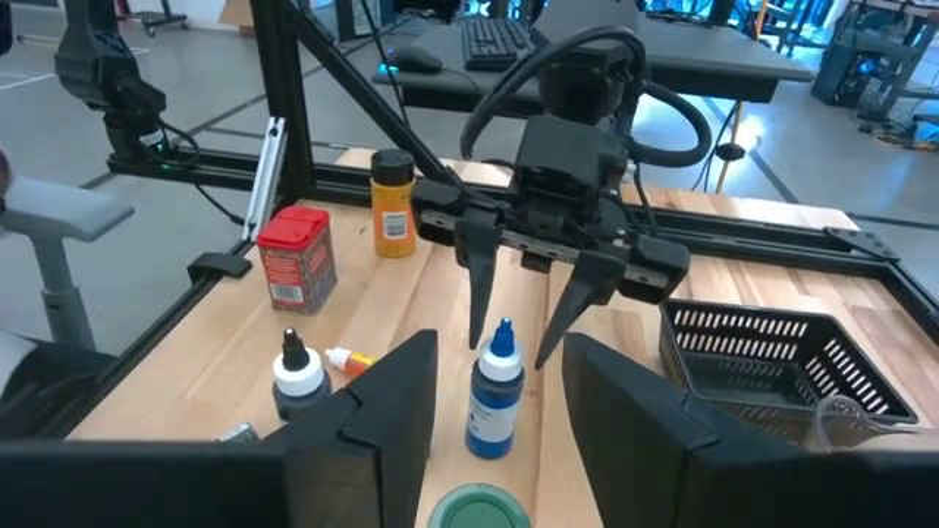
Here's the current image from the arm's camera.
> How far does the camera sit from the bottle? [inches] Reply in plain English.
The bottle sits about 11.8 inches away.
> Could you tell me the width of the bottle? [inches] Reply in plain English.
Around 1.3 inches across.
